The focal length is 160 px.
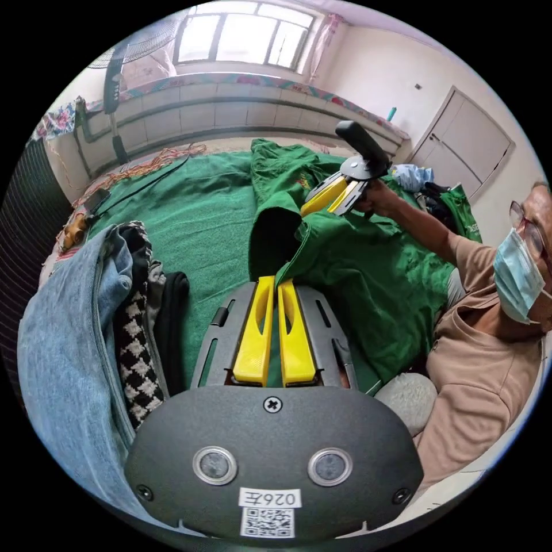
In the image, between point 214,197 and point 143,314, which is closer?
point 143,314

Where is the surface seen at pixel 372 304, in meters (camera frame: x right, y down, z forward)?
(0.192, 0.047, 0.290)

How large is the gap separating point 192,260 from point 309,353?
32.7cm

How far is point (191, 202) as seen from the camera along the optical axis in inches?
15.65

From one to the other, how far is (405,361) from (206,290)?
0.480 m

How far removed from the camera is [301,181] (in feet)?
1.552

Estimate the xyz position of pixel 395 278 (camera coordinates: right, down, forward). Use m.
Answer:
(0.330, -0.008, 0.382)

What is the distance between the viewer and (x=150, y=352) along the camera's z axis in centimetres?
16.7

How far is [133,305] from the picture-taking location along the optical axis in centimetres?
15.6

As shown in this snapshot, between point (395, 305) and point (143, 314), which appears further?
point (395, 305)

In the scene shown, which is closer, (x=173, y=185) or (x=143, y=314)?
(x=143, y=314)

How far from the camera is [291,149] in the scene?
0.567m

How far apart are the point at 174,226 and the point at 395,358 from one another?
1.997ft

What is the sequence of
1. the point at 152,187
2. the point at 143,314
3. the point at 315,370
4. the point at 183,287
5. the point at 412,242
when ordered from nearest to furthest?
the point at 315,370, the point at 143,314, the point at 183,287, the point at 152,187, the point at 412,242

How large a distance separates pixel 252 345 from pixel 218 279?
26.6 cm

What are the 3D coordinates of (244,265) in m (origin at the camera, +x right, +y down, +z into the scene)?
(-0.070, -0.033, 0.335)

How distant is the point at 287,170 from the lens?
0.496 m

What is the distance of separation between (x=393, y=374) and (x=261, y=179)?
63.3 cm

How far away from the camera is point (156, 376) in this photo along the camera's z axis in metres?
0.149

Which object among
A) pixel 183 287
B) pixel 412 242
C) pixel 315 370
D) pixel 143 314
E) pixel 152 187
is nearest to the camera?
pixel 315 370

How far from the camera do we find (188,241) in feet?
1.100

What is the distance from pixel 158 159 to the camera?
429 millimetres

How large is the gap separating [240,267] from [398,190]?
960 mm
